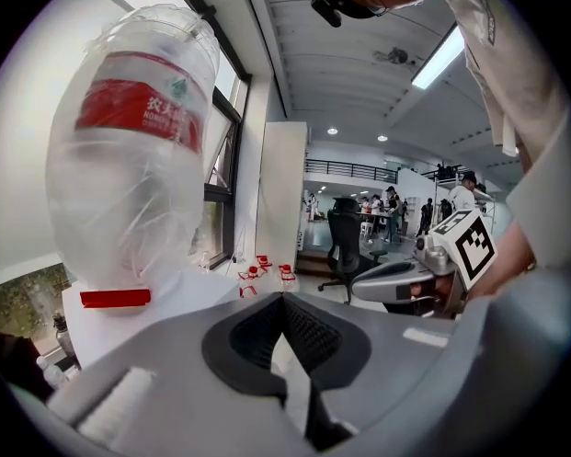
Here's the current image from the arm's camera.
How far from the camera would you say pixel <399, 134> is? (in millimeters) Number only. 2023
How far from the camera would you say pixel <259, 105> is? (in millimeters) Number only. 1164
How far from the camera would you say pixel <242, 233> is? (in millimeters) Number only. 1380
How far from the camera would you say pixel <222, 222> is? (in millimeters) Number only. 1374
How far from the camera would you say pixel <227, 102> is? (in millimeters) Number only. 916
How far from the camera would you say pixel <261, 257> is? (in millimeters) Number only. 1303
